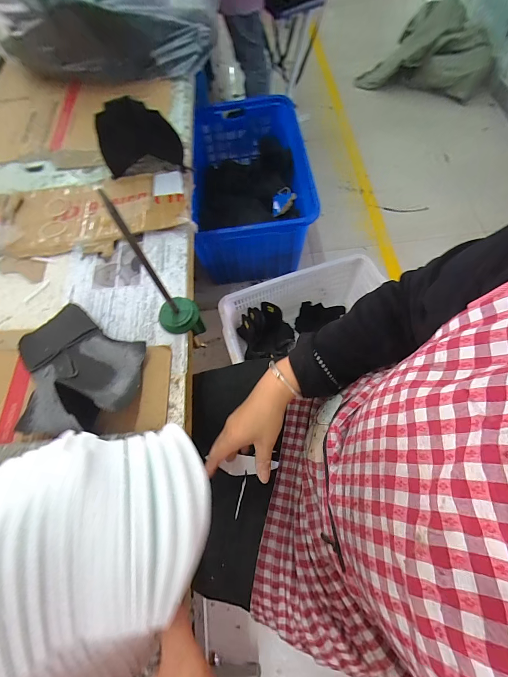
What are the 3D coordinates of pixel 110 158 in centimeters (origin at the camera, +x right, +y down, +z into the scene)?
(-28.7, -36.1, 60.4)

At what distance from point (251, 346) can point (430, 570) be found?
3.273 ft

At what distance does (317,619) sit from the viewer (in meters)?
0.381

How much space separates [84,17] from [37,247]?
496 mm

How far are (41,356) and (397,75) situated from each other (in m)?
2.402

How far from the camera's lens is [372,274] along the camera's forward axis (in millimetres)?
1123

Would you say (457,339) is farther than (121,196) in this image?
No

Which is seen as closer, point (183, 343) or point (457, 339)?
point (457, 339)

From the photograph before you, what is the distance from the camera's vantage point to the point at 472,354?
20.8cm

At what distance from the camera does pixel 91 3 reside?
0.594 meters

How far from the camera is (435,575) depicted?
166 mm

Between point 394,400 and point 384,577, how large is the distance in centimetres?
12.1

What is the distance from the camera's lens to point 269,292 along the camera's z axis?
113.2 cm

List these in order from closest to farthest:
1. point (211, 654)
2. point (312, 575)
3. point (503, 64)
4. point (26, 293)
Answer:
1. point (312, 575)
2. point (26, 293)
3. point (211, 654)
4. point (503, 64)

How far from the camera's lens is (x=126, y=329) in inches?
18.90

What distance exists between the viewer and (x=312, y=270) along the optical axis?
43.49 inches

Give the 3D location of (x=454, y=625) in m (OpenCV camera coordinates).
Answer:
(0.102, 0.147, 0.154)

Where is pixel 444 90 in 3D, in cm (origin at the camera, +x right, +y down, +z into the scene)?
(112.3, -146.2, 177.3)

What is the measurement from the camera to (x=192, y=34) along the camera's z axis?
2.476ft

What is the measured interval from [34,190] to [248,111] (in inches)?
43.54

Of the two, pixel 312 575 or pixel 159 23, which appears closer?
pixel 312 575

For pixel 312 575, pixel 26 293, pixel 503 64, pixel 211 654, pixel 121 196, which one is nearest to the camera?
pixel 312 575

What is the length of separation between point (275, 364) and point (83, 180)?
1.928 ft
